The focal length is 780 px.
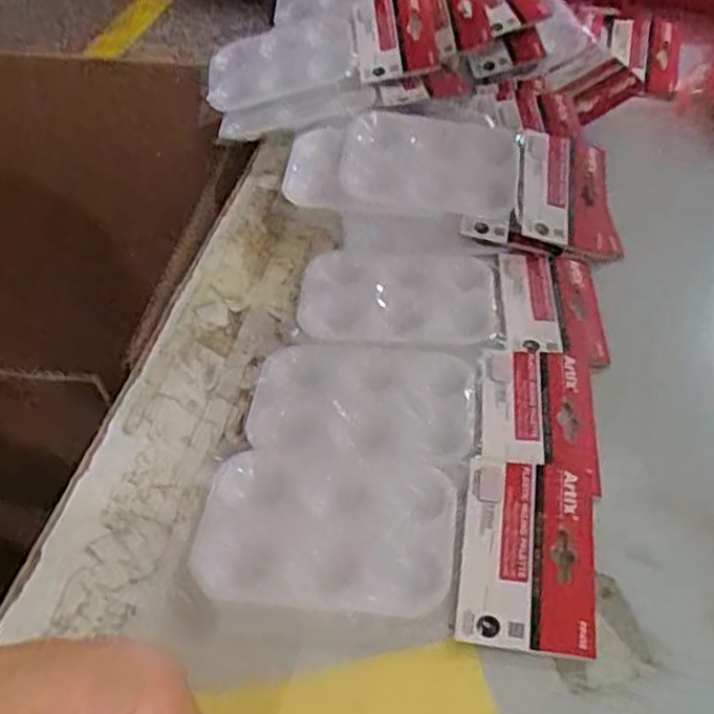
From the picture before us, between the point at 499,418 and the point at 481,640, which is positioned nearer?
the point at 481,640

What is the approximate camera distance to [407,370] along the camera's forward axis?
45.8 cm

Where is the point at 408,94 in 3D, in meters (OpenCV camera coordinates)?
(0.039, -0.192, 0.590)

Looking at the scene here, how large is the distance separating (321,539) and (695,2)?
0.790 meters

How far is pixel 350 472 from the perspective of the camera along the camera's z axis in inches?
16.00

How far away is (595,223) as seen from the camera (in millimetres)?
565

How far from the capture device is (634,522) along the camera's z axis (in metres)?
0.386

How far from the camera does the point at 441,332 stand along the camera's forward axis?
479mm

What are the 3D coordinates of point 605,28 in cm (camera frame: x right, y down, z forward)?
(23.4, -30.7, 74.2)

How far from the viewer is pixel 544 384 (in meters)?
0.450

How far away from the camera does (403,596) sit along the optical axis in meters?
0.358

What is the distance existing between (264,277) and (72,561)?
22.7cm

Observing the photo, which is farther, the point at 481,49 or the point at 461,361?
the point at 481,49

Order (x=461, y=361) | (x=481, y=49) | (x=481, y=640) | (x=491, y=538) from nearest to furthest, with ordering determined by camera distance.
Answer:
(x=481, y=640)
(x=491, y=538)
(x=461, y=361)
(x=481, y=49)

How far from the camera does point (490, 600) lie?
353 millimetres

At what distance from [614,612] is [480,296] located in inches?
8.94

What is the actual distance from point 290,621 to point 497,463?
132 millimetres

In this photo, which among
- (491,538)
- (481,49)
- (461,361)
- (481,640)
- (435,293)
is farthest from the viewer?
(481,49)

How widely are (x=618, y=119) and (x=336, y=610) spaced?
0.486 meters

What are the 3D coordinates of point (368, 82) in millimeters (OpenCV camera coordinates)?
(10, -213, 627)

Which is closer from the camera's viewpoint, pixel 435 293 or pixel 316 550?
pixel 316 550

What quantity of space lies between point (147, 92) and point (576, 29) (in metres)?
0.370

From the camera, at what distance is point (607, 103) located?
660 millimetres
